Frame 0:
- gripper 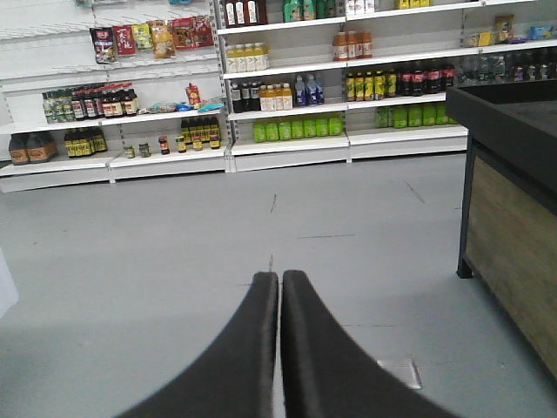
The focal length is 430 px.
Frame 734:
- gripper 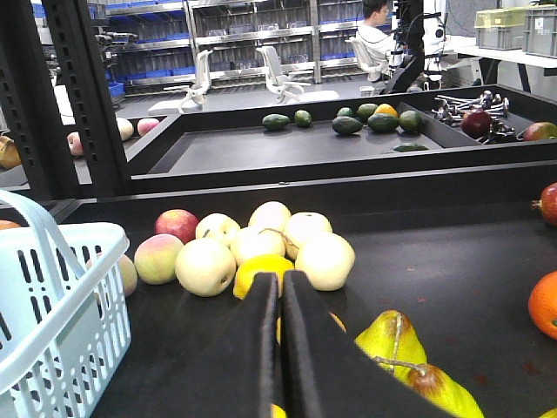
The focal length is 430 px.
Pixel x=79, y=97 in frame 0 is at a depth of 3.30 m.
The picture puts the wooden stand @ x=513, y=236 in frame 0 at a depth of 1.28 m.
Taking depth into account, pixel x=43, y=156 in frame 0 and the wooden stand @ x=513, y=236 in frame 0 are 3.39 m apart.
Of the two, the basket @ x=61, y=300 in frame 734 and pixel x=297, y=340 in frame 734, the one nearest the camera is pixel x=297, y=340 in frame 734.
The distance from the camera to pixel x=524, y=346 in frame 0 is 1.37 m.
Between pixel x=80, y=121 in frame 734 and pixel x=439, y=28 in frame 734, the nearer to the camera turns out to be pixel x=80, y=121 in frame 734.
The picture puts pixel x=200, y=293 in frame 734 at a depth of 0.61 m.
